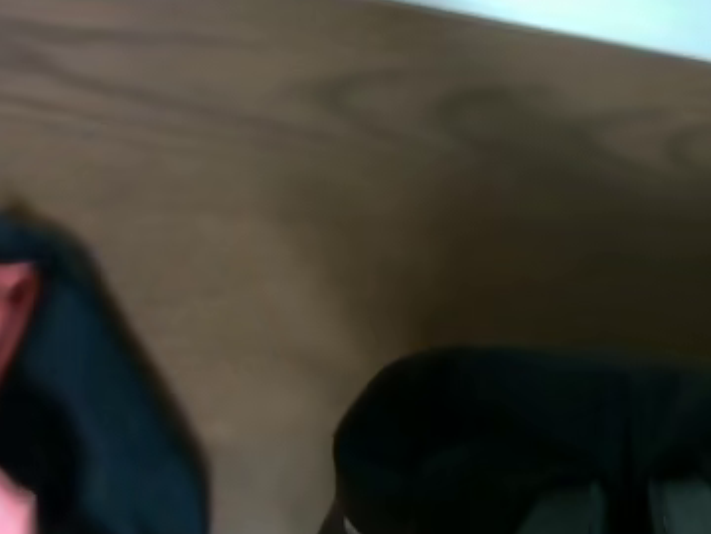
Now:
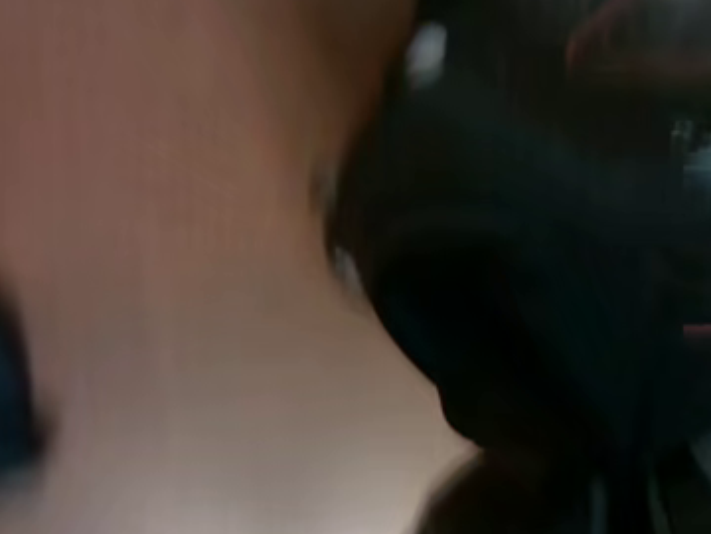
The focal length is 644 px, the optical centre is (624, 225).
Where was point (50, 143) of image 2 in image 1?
[250, 342]
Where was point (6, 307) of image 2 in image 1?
[198, 478]
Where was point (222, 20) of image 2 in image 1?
[383, 245]
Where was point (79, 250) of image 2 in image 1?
[257, 431]
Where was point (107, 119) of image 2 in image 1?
[292, 323]
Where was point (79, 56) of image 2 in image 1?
[281, 275]
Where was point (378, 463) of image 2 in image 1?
out of view
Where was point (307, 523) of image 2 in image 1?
out of view
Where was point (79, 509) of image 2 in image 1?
out of view
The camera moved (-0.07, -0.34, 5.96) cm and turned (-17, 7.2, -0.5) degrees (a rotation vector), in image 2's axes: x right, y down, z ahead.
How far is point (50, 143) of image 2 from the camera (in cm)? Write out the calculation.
Match in image 1: (250, 342)
Lens distortion: too large to triangulate
Estimated depth ≈ 31.9 cm
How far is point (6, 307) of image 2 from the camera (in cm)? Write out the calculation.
Match in image 1: (198, 478)
Lens distortion: too large to triangulate
Estimated depth ≈ 30.3 cm
